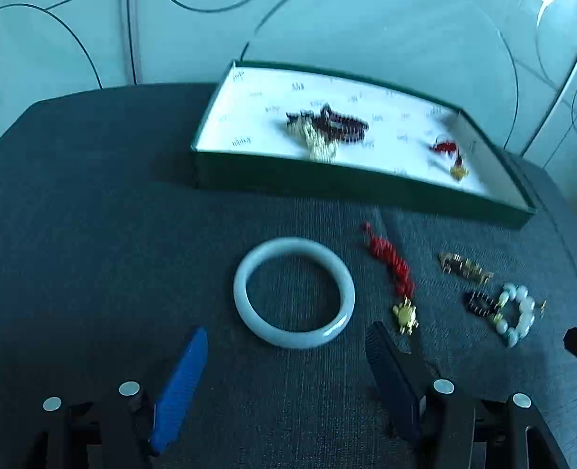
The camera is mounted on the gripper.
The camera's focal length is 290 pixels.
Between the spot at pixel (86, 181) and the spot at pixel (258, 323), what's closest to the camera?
the spot at pixel (258, 323)
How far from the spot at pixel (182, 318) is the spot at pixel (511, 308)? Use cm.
24.5 centimeters
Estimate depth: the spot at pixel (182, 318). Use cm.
14.6 centimeters
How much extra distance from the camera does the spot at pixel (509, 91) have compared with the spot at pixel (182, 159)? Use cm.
11.4 centimeters
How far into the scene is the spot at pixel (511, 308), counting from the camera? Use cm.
18.0 centimeters
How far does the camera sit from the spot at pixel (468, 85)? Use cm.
35.3 centimeters
